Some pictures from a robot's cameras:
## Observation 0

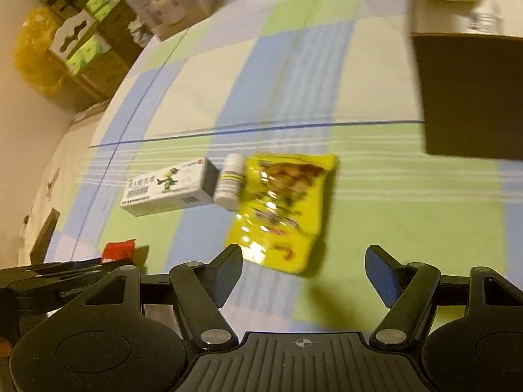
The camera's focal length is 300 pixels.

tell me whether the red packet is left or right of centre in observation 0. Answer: left
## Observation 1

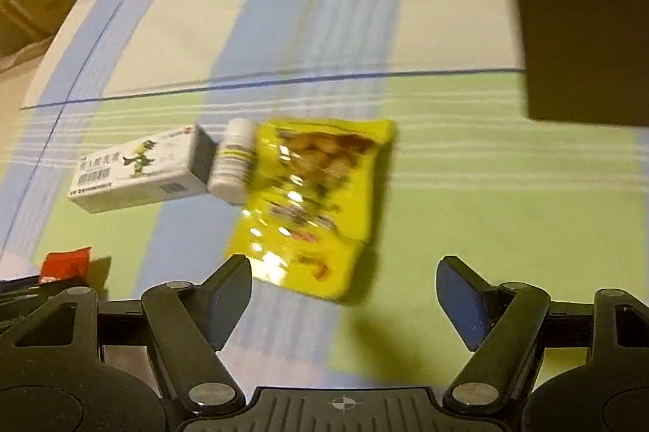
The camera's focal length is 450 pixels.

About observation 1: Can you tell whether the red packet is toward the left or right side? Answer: left
